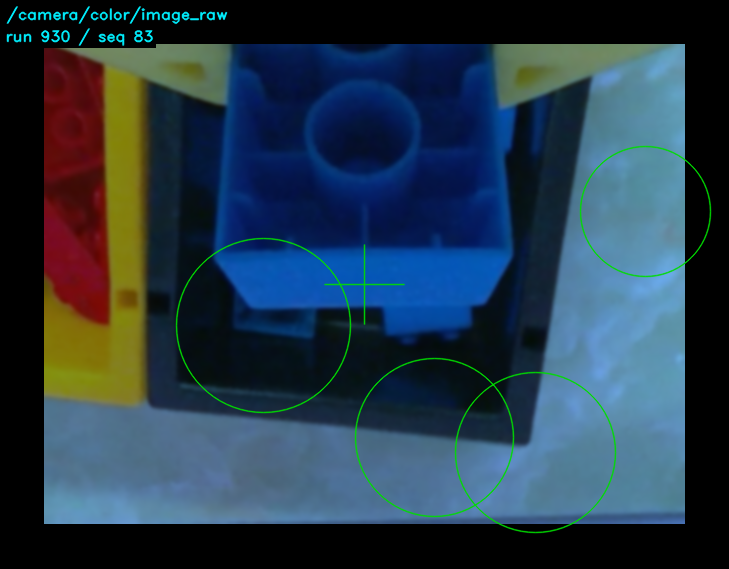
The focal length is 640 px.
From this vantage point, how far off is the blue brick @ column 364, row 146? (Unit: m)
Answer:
0.084
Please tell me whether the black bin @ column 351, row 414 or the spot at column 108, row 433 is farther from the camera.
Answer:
spot at column 108, row 433
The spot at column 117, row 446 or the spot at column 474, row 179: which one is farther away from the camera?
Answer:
spot at column 117, row 446
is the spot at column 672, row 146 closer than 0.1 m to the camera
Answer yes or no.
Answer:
no
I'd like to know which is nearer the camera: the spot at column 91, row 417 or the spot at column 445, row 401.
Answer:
spot at column 445, row 401
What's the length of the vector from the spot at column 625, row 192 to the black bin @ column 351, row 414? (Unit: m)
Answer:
0.143
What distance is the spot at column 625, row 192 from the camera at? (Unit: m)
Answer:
0.251
